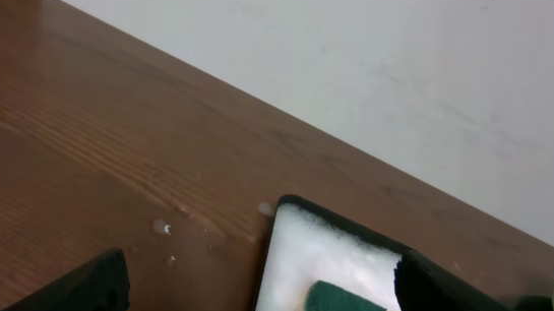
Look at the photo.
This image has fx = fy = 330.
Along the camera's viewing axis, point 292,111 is 61 centimetres out.
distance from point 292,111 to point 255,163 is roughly 19 centimetres
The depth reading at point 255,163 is 44 centimetres.
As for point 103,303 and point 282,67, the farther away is point 282,67.
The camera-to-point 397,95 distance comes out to 56 centimetres.
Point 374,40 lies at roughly 53 centimetres from the camera.
